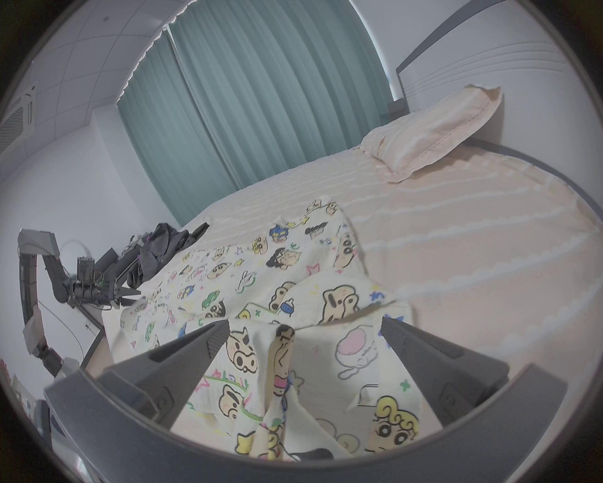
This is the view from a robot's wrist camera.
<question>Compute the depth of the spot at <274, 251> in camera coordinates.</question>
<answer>About 0.280 meters from the camera.</answer>
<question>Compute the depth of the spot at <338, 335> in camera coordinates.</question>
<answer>About 0.133 meters from the camera.</answer>
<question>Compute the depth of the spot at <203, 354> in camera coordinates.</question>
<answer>About 0.060 meters from the camera.</answer>
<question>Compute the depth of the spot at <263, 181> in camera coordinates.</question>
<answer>About 1.283 meters from the camera.</answer>
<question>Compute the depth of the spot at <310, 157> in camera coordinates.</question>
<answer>About 1.426 meters from the camera.</answer>
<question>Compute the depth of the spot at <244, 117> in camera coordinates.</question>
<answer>About 1.289 meters from the camera.</answer>
